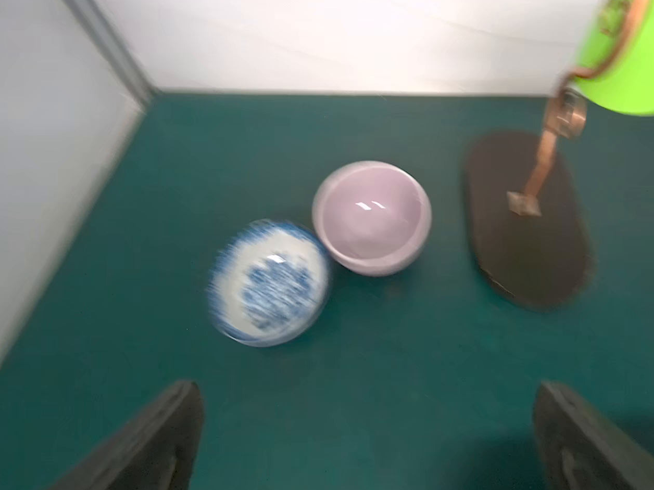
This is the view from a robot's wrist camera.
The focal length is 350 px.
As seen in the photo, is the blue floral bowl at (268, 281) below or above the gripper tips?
Above.

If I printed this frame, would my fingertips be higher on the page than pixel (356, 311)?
No.

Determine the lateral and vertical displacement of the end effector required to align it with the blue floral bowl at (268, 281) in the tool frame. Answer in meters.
0.109 meters to the left, 0.146 meters down.

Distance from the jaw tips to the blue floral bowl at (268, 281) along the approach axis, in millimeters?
Around 237 millimeters.

